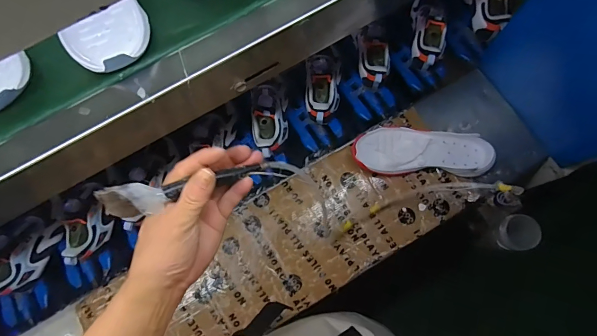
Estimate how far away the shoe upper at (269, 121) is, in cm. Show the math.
Opposite edges: (265, 84), (269, 157)
Real size ≈ 14.6 cm
Size in pixels = √((269 − 265)² + (157 − 84)²) = 73 px
Focal length ≈ 350 px
Distance = focal length × real size ÷ size in pixels = 350 × 14.6 ÷ 73 = 70.0 cm
